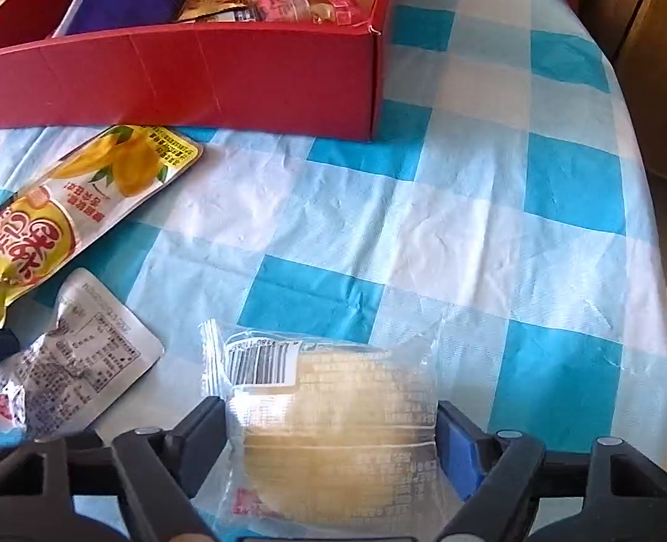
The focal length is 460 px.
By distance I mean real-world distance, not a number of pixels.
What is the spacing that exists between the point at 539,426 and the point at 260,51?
0.197m

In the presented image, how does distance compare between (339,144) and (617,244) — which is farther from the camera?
(339,144)

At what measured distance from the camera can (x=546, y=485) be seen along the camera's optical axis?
81 mm

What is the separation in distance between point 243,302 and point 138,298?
5.1 centimetres

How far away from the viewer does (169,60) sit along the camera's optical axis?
19.7 centimetres

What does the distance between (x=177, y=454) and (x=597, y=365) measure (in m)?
0.167

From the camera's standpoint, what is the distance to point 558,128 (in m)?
0.232

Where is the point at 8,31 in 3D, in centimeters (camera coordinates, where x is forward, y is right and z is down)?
(24.6, -24.0, -18.5)

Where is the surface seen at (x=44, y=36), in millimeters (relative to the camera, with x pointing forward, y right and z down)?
(282, -229, -193)

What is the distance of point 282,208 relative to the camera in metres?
0.215

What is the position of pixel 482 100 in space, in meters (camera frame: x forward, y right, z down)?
(0.243, 0.085, -0.098)

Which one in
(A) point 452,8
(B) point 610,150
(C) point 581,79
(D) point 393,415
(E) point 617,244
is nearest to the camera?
(D) point 393,415

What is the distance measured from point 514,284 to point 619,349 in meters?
0.057

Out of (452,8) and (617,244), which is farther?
(452,8)

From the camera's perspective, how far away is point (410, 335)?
0.185m

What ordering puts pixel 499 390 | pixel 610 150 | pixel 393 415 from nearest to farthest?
1. pixel 393 415
2. pixel 499 390
3. pixel 610 150

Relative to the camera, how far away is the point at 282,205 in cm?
21.5

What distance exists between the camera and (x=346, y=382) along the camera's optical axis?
0.405ft

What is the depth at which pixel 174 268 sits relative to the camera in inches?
7.99

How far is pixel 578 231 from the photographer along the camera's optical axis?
20.1 centimetres

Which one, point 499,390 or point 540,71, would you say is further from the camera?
point 540,71

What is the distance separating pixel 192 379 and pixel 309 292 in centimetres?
6.1

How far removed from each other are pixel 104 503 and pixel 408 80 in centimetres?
26.2
